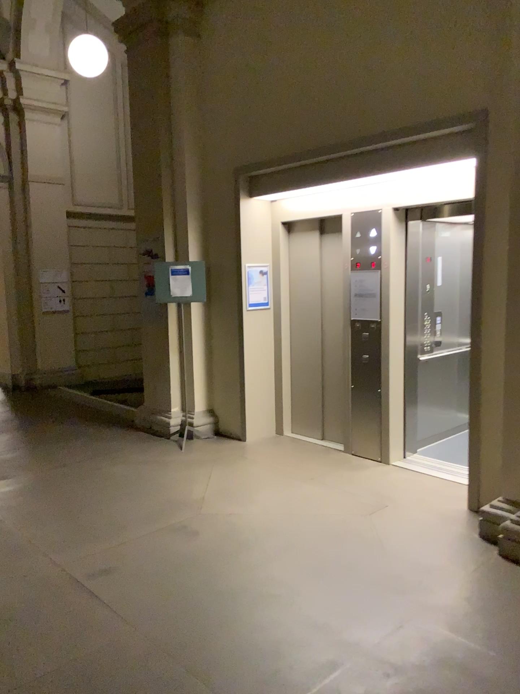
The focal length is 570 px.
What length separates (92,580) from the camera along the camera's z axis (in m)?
3.14

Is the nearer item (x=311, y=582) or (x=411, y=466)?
(x=311, y=582)

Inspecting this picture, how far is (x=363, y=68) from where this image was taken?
4344 millimetres

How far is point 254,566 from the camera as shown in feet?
10.7

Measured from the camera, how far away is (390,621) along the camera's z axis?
108 inches

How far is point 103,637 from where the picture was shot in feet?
8.70

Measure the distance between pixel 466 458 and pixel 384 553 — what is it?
1.06m

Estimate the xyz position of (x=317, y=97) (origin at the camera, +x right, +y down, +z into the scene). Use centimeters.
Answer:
(47, -197, 468)

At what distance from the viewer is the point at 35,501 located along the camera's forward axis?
4.25 meters

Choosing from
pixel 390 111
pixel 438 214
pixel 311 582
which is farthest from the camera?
pixel 438 214

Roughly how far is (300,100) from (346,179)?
2.63 feet

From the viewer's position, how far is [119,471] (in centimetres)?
484

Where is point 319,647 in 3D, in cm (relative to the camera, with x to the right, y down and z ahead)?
(27, 137, 255)

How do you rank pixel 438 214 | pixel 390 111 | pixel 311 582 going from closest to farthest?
pixel 311 582, pixel 390 111, pixel 438 214

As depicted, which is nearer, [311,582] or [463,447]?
[311,582]

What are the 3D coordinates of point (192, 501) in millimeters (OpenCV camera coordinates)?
(-488, 1189, 4215)

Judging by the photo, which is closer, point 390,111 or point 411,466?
point 390,111

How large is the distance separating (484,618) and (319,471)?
86.8 inches

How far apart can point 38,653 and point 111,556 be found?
2.87ft

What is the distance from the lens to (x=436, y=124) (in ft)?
13.0

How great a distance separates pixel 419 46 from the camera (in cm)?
399

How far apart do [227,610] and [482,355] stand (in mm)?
2283

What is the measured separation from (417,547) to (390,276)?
2.33 metres
